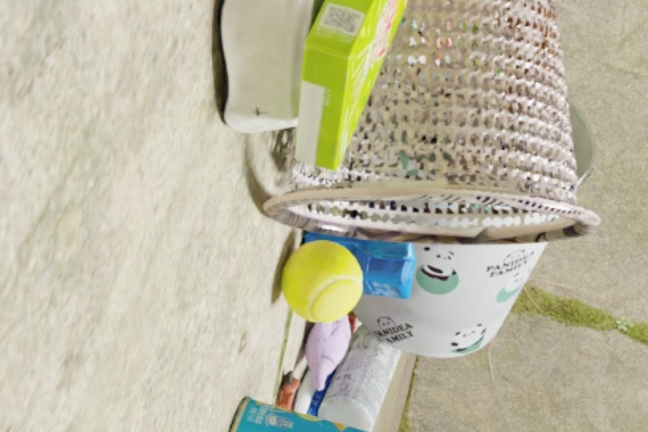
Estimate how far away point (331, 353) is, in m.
1.190
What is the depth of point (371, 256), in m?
1.052
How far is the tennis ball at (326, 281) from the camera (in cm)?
96.7
